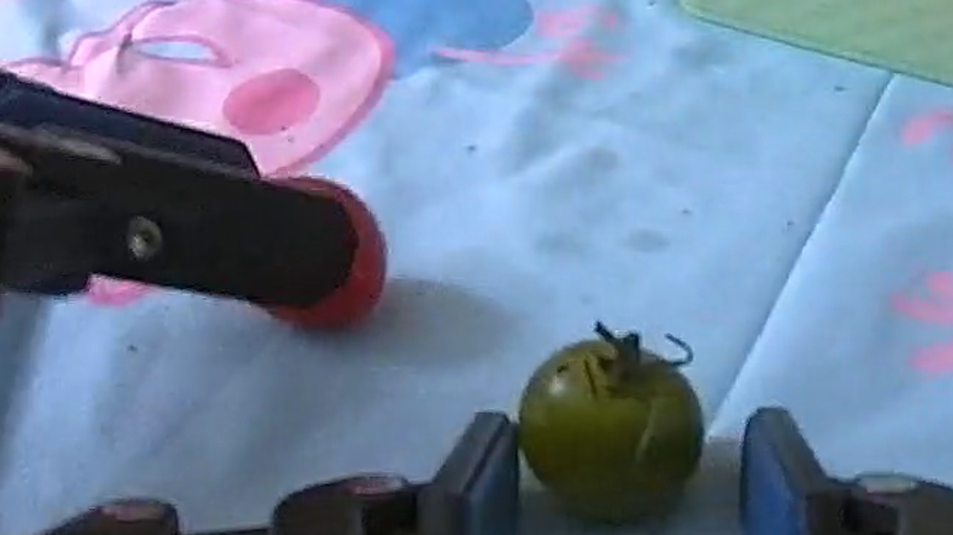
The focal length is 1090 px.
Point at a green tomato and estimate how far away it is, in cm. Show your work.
Pixel: (614, 433)
Edges: (563, 350), (664, 507)
Apparent size = √((664 - 563)² + (507 - 350)²) = 187 px
Actual size ≈ 2.6 cm
Depth = focal length × actual size / apparent size = 1090 × 2.6 / 187 = 15.2 cm
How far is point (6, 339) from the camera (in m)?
0.194
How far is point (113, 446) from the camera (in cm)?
17.2
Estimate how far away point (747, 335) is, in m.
0.199
